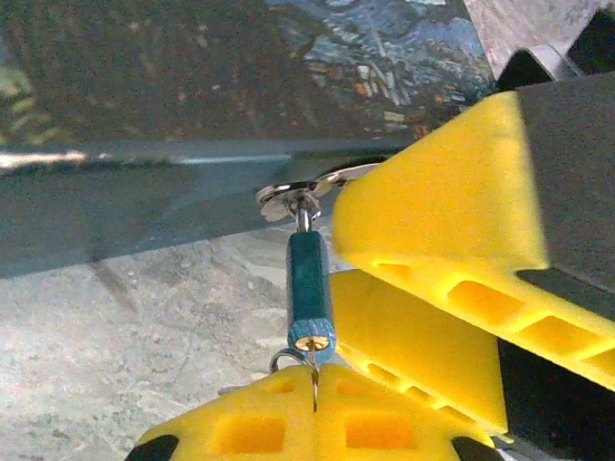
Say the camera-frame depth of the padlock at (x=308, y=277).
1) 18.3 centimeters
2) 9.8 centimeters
2

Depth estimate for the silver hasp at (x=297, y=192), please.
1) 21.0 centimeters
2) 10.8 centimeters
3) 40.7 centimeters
2

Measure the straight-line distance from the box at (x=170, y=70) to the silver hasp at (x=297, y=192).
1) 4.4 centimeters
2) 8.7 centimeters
1

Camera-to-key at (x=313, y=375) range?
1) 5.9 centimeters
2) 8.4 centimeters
2

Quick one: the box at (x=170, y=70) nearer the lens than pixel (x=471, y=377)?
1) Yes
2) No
1

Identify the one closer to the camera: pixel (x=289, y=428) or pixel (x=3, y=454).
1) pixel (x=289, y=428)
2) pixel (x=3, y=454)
1

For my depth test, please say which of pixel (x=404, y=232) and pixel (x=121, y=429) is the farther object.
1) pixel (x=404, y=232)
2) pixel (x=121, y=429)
2

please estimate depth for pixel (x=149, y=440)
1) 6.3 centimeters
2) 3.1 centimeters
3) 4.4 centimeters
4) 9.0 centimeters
1

